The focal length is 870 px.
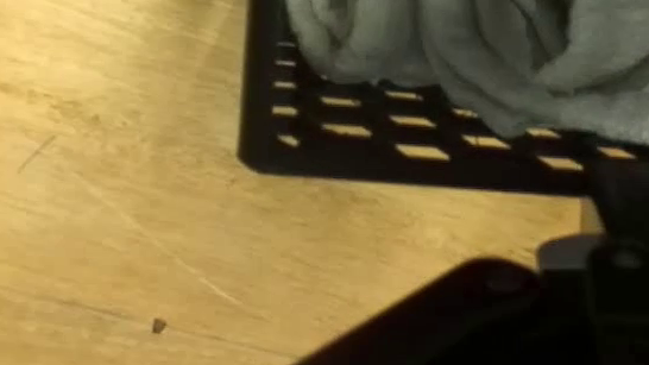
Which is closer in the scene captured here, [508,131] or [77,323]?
[508,131]

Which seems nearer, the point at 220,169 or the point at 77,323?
the point at 220,169

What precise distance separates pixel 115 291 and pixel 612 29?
215 millimetres

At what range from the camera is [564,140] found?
0.624 ft

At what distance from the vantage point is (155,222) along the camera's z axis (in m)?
0.320

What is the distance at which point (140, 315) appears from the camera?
0.335 metres

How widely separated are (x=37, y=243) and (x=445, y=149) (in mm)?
184

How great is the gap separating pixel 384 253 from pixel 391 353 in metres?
0.222

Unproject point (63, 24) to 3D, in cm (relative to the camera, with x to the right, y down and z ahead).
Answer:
(-8.1, -5.1, 29.0)

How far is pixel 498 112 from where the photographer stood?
0.190 m

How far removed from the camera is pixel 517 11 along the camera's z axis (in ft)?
0.637

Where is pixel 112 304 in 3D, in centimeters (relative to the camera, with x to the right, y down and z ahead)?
(-7.4, 4.3, 33.3)

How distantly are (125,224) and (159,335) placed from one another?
4.7cm

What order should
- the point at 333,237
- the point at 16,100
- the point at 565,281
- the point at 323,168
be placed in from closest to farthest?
the point at 565,281
the point at 323,168
the point at 16,100
the point at 333,237

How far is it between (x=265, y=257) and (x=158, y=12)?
3.77 inches

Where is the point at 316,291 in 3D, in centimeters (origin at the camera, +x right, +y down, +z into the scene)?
(-0.2, 4.0, 33.3)

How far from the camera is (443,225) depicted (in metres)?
0.323

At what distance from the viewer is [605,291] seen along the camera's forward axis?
0.116m

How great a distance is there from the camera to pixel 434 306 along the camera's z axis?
4.55 inches

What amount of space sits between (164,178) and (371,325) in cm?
20.9

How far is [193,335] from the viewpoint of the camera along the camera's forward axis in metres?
0.339

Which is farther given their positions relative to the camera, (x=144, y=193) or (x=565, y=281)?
(x=144, y=193)

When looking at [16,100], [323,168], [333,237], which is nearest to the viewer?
[323,168]
